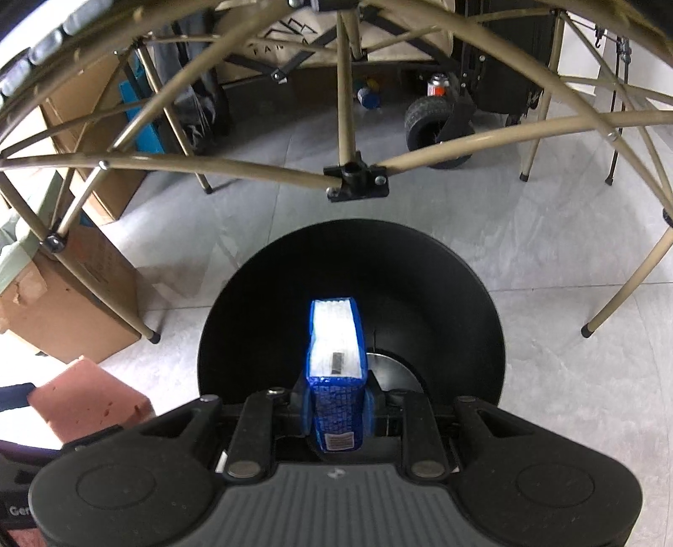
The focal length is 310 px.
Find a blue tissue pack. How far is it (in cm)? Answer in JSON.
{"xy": [337, 354], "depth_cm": 12.5}
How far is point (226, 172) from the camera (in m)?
0.21
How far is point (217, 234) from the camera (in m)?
0.67
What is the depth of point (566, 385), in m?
0.41
